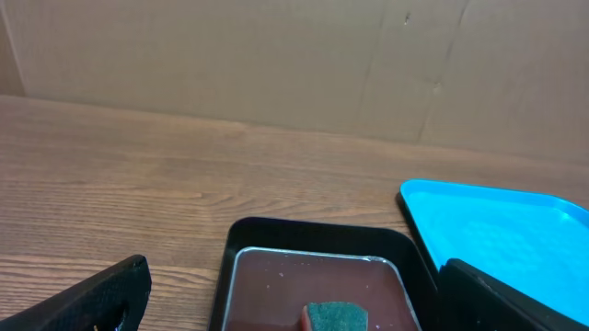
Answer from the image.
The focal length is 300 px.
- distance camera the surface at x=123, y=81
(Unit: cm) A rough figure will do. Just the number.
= 57
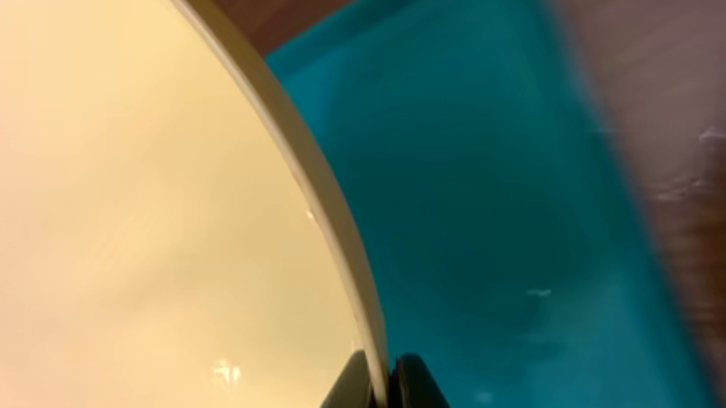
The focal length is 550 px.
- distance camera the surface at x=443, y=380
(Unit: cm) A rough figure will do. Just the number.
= 33
